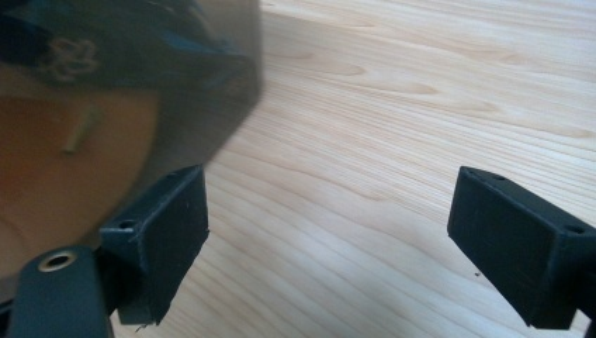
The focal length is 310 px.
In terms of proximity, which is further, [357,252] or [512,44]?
[512,44]

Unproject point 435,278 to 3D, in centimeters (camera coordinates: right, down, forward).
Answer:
(5.6, 4.5, 12.4)

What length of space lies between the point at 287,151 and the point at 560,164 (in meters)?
0.142

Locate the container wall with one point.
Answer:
[139,85]

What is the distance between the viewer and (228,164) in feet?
0.551

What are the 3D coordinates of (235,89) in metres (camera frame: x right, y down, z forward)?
(-0.042, -0.053, 0.206)

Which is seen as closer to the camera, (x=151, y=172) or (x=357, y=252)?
(x=357, y=252)

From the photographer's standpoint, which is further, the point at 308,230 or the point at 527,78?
the point at 527,78

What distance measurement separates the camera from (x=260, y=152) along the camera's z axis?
17.1cm

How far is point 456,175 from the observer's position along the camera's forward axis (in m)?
0.155

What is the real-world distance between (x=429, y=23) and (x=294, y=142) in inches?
6.69

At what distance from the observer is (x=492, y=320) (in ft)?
0.373

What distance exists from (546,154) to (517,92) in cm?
5.2

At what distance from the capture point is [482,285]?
0.122m

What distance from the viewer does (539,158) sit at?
15.9 centimetres

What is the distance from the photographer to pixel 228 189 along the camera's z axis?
0.157 metres

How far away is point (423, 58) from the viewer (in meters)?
0.220

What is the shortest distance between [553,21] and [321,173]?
0.239m
